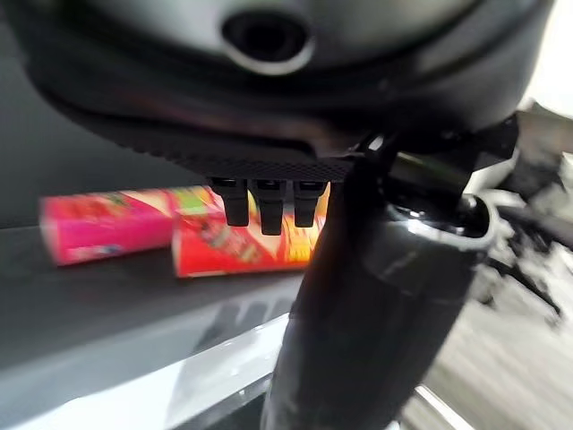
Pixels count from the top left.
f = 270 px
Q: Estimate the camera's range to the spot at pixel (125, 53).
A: 3.9 centimetres
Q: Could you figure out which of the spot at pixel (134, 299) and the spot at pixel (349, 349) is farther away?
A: the spot at pixel (134, 299)
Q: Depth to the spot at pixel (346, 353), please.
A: 6.4 centimetres
